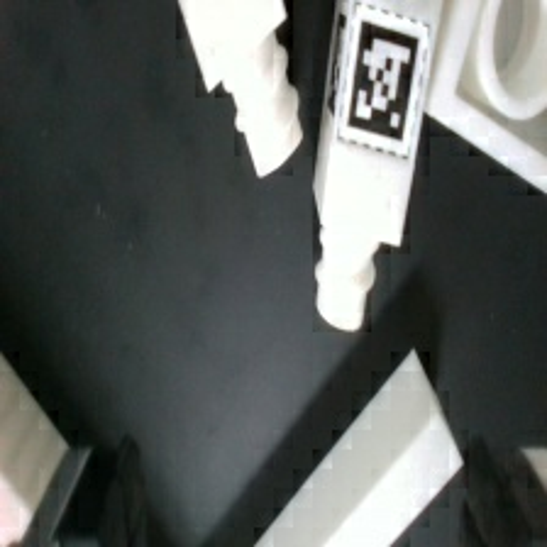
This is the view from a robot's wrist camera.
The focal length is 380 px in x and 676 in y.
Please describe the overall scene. Several white, plastic-looking parts lie on a dark surface, seen from close above. One bears a black-and-white square marker, and some have rounded or ridged ends. A long, pale block extends in from the bottom edge, casting a dark shadow beside it.
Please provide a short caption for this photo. White parts on a dark surface
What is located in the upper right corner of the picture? A white part with a rounded ring
How far away does the spot at <321, 518> sit from the point where this was shot? Around 0.181 m.
Give me the depth of the white strip at <404, 452>. Around 0.168 m.
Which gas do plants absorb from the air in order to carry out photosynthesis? Plants absorb carbon dioxide from the air for photosynthesis.
